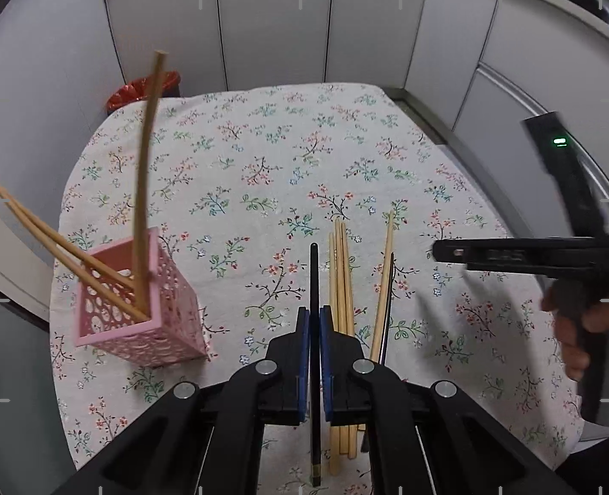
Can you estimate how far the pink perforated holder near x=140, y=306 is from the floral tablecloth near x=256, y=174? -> Somewhere around 8.7 inches.
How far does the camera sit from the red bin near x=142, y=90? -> Somewhere near 25.6 inches.
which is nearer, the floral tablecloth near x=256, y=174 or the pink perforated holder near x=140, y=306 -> The pink perforated holder.
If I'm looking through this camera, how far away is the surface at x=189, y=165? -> Close to 13.3 inches.
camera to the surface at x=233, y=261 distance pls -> Approximately 10.4 inches.
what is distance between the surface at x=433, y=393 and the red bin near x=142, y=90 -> 40.0 inches or so.
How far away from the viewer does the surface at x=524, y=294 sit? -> Somewhere near 9.2 inches.
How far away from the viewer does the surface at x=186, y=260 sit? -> About 10.3 inches from the camera.
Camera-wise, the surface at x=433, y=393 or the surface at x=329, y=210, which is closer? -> Closer: the surface at x=433, y=393
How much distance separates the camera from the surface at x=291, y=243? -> That's 10.9 inches.
